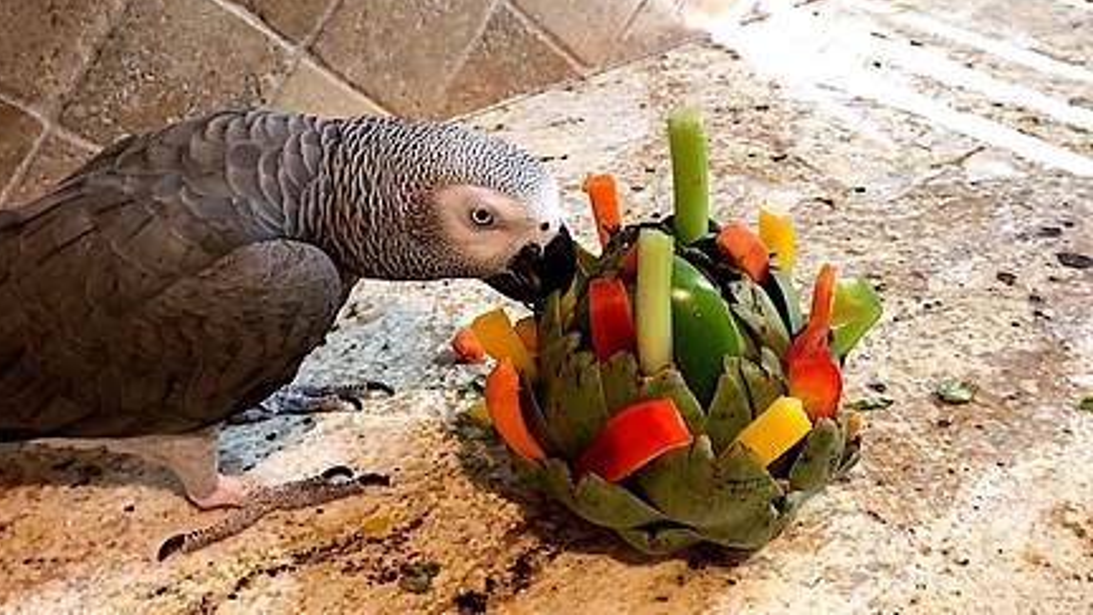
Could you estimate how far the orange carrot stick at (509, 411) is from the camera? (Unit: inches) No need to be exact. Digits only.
24

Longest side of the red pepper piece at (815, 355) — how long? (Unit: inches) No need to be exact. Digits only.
2

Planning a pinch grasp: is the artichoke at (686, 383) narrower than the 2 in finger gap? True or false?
False.

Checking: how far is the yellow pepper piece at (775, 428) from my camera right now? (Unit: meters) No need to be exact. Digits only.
0.59

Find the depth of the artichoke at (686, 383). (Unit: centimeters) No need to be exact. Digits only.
60

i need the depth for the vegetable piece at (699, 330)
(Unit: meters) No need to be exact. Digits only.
0.60

